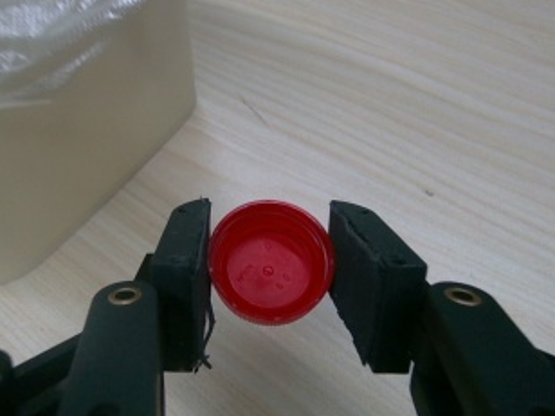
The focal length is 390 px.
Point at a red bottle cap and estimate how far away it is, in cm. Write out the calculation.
Pixel: (271, 254)
Opposite edges: (271, 202), (271, 325)
Apparent span = 325 - 202 = 123 px
Actual span: about 2.9 cm
Depth = focal length * actual span / apparent span = 390 * 2.9 / 123 = 9.2 cm
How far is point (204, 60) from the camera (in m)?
0.219
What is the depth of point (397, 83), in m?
0.204
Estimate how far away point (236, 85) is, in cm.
20.8
